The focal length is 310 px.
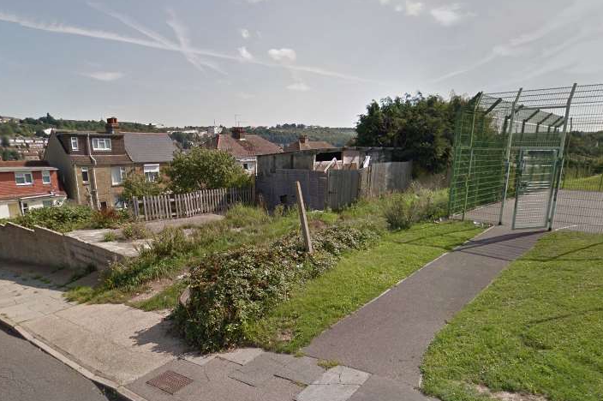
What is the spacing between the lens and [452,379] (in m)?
3.39

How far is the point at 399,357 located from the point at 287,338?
5.22 ft

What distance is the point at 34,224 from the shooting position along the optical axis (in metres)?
12.3

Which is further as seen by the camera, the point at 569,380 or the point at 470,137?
the point at 470,137

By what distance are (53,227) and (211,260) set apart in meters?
10.1

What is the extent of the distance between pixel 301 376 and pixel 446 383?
162 cm

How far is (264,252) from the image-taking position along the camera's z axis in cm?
620

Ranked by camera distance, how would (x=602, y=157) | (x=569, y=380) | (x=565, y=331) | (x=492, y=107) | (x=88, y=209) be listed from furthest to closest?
(x=88, y=209) > (x=492, y=107) > (x=602, y=157) > (x=565, y=331) > (x=569, y=380)

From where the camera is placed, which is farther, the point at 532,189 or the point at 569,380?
the point at 532,189

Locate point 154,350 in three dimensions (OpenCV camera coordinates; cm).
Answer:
(-233, 237, 493)

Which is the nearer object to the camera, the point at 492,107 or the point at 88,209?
the point at 492,107

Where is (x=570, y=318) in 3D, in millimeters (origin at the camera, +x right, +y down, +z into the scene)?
(3466, 1519, 4107)

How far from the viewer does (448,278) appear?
6.07 metres

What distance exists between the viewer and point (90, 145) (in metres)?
29.2

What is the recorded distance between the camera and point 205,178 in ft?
50.8

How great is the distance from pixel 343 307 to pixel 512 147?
7647 mm

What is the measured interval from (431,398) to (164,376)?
3.32m

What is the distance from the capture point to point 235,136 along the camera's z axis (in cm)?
4158

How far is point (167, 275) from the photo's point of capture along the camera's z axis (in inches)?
305

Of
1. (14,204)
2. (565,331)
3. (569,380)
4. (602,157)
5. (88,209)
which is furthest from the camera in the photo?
(14,204)

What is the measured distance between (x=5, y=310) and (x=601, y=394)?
10986 millimetres

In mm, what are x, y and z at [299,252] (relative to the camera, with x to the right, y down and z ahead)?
(-57, 1110, 6713)

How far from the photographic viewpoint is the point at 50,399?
401cm
